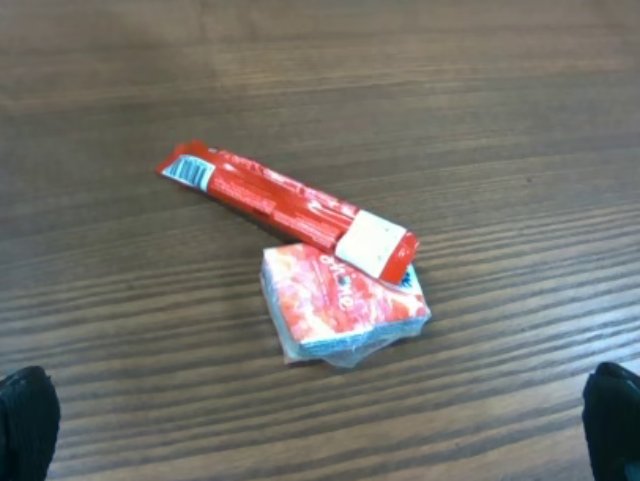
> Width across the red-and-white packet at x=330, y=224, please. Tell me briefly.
Close to 1.0 inches.
